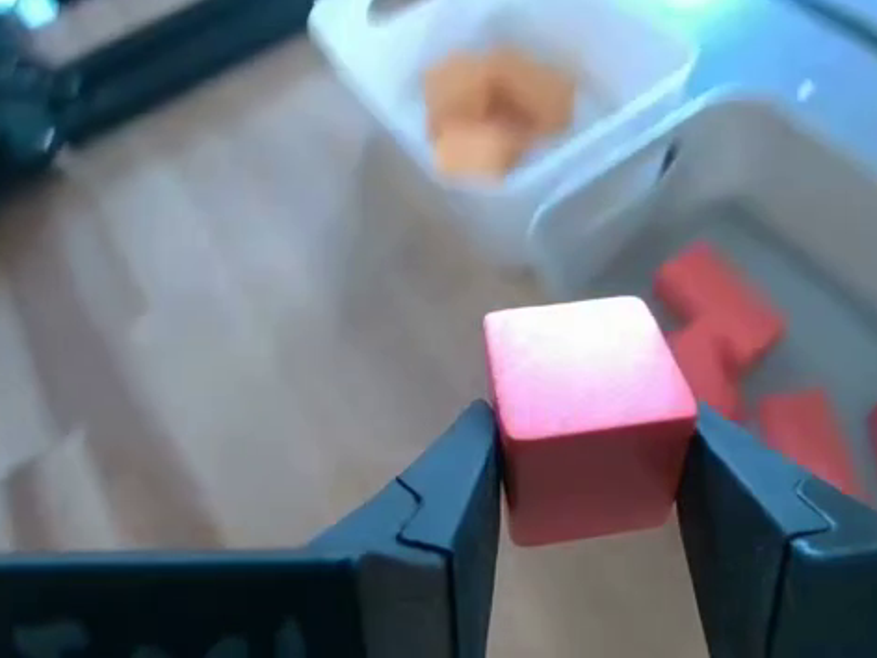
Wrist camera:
If the two were slid sideways, each keeping its distance from the camera, until they overlapped in the picture, which of the red block located at column 595, row 406 or the red cube located at column 697, row 350 would be on top?
the red block
After the wrist spins the camera 360 degrees about its viewing axis, where does the red cube located at column 697, row 350 appear, right or left?
right
